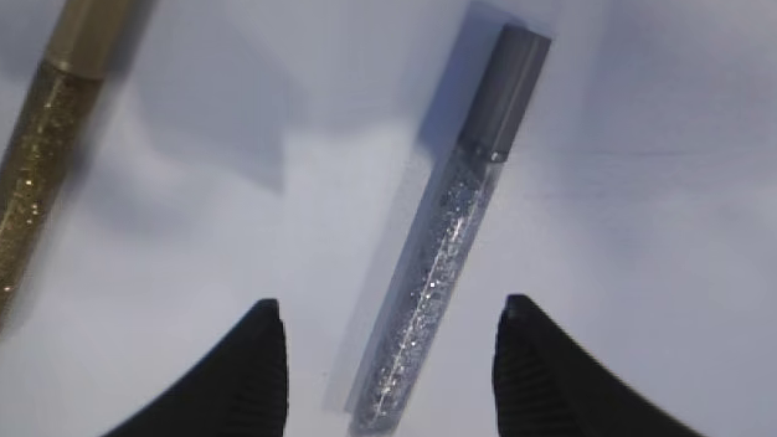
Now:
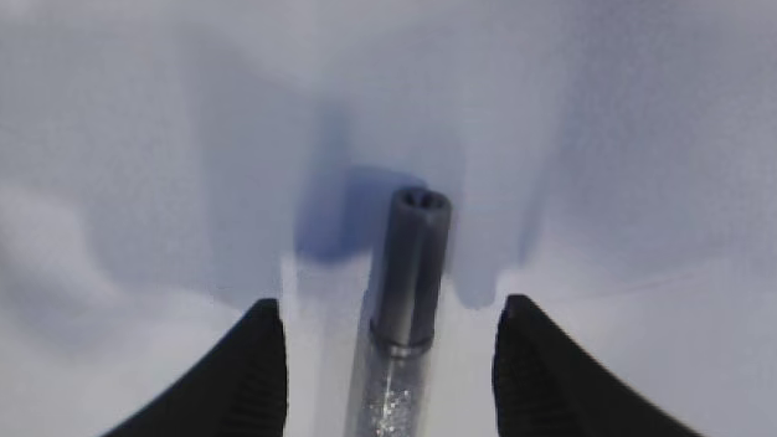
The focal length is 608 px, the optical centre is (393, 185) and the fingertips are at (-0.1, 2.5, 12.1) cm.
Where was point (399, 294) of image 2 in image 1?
[494, 100]
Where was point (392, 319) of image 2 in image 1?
[482, 122]
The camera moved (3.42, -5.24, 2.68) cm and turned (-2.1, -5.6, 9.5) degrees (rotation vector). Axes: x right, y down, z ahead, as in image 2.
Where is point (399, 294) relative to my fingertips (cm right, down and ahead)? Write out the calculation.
Same point in image 1: (494, 100)
Lens distortion: small
With the camera's turn undone = (494, 100) rotated by (2.1, 5.6, -9.5) degrees = (539, 54)
Parallax in y = 54 - 294 = -240 px
Pixels from centre = 54 - 185 = -131 px
Depth = (focal length * move down - pixels from centre * move ahead) / parallax = (608 * (-5.24) - (-131) * 2.68) / (-240) = (-3185.92 - (-351.08)) / (-240) = -2834.84 / (-240) = 11.8 cm
Right of the camera = (x - centre x) * depth / focal length = (399 - 393) * 11.8 / 608 = 0.1 cm
Down from the camera = (y - centre y) * depth / focal length = (294 - 185) * 11.8 / 608 = 2.1 cm
From the fingertips = (right, down, depth) - fingertips = (0.1, 2.1, 11.8) - (-0.1, 2.5, 12.1) = (0.2, -0.4, -0.3) cm
Would the fingertips close on that exact spot? yes
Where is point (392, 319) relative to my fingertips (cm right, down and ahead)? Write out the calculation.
Same point in image 1: (482, 122)
Lens distortion: small
With the camera's turn undone = (482, 122) rotated by (2.1, 5.6, -9.5) degrees = (530, 79)
Parallax in y = 79 - 319 = -240 px
Pixels from centre = 79 - 185 = -106 px
Depth = (focal length * move down - pixels from centre * move ahead) / parallax = (608 * (-5.24) - (-106) * 2.68) / (-240) = (-3185.92 - (-284.08)) / (-240) = -2901.84 / (-240) = 12.1 cm
Right of the camera = (x - centre x) * depth / focal length = (392 - 393) * 12.1 / 608 = 0.0 cm
Down from the camera = (y - centre y) * depth / focal length = (319 - 185) * 12.1 / 608 = 2.7 cm
From the fingertips = (right, down, depth) - fingertips = (0.0, 2.7, 12.1) - (-0.1, 2.5, 12.1) = (0.1, 0.2, 0.0) cm
Would the fingertips close on that exact spot? yes
